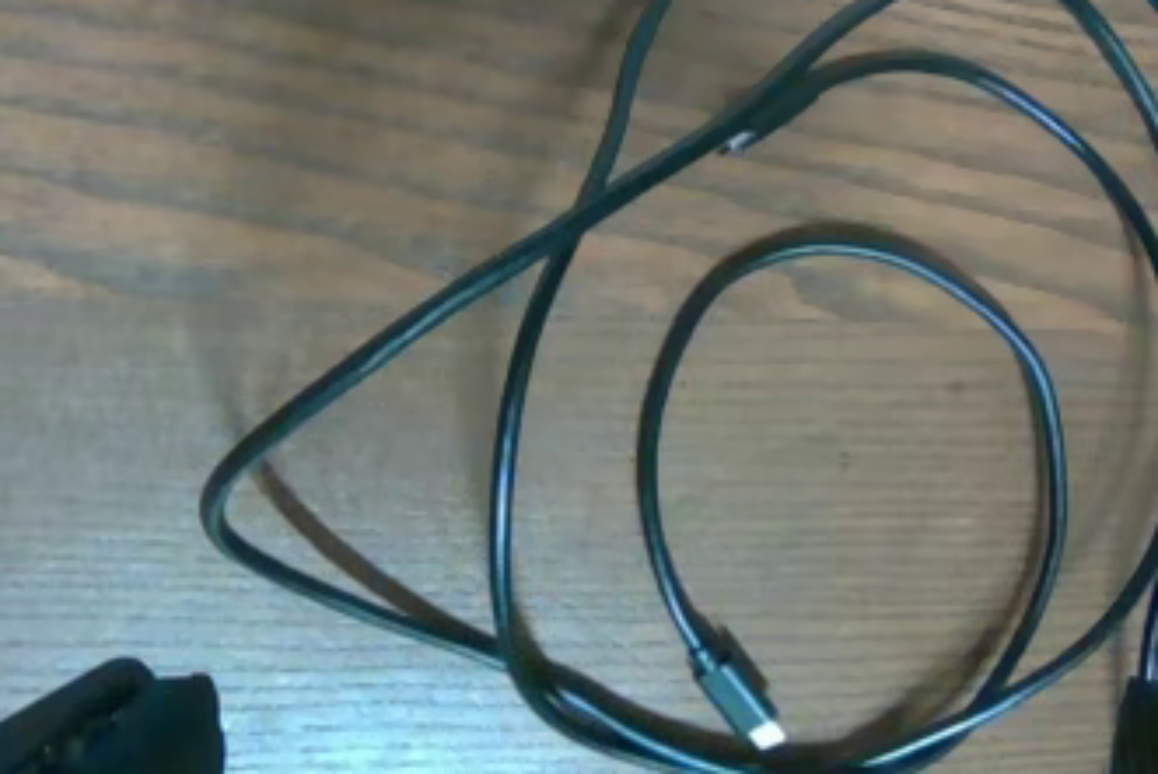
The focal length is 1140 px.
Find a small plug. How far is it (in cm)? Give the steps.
Position in the image: (725, 674)
Opposite edges: (707, 647), (772, 743)
Apparent size = √((772 - 707)² + (743 - 647)²) = 116 px
Actual size ≈ 2.9 cm
Depth = focal length · actual size / apparent size = 1140 · 2.9 / 116 = 28.5 cm
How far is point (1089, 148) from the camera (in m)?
0.32
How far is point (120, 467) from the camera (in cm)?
24.8
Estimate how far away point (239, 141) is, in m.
0.26
